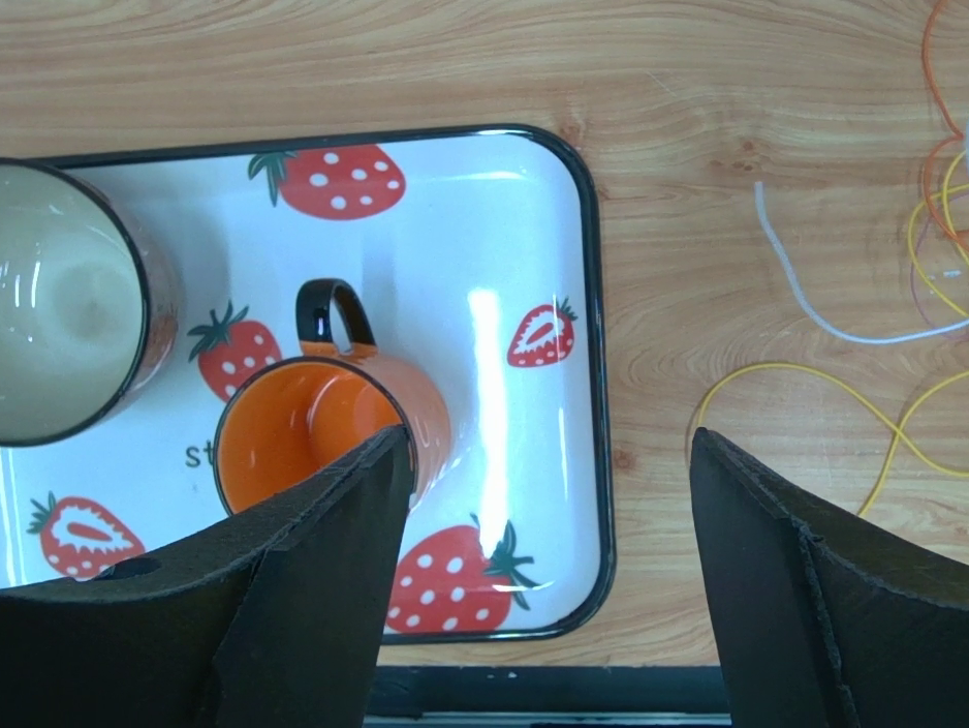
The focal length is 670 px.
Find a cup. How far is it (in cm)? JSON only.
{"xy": [32, 295], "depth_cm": 34.4}
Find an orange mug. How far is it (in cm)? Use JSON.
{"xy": [331, 395], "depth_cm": 35.2}
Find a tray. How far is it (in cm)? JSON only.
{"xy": [459, 235], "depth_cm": 35.4}
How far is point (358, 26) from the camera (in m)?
0.352
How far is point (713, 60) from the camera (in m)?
0.346
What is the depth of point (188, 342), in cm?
36.6
